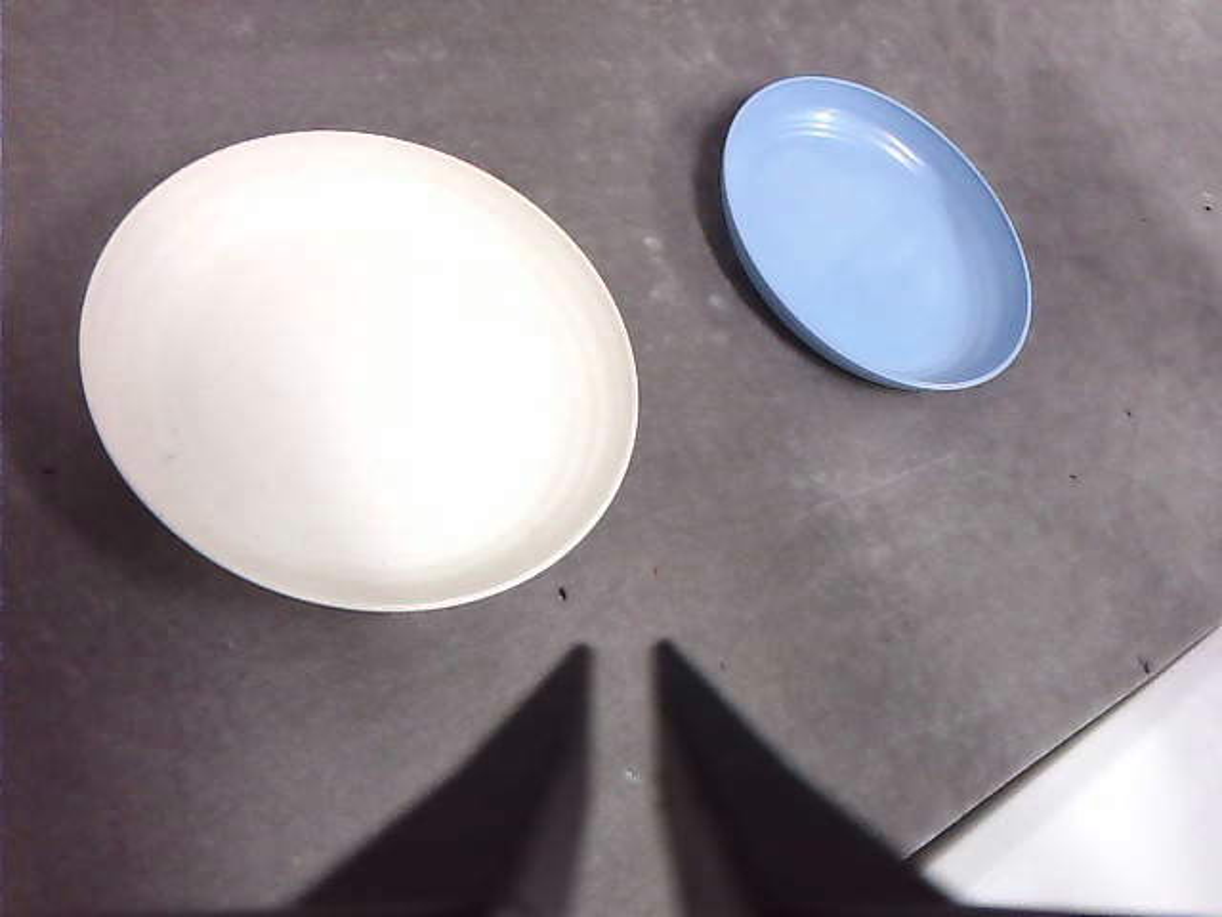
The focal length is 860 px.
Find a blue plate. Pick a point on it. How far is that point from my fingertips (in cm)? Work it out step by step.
Where the fingertips would meet: at (632, 668), depth ≈ 12.3 cm
Blue plate: at (877, 230), depth ≈ 50.0 cm
Ahead = object depth − fingertip depth = 50.0 − 12.3 = 37.7 cm
Right of the fingertips ≈ 14.4 cm
Down from the fingertips ≈ -16.2 cm
Total distance = √(ahead² + right² + down²) = √(37.7² + 14.4² + (-16.2)²) = 43.5 cm
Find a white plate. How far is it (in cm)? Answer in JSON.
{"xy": [359, 365], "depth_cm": 34.5}
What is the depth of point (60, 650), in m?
0.270
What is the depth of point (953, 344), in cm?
48.3
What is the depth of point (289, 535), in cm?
30.7
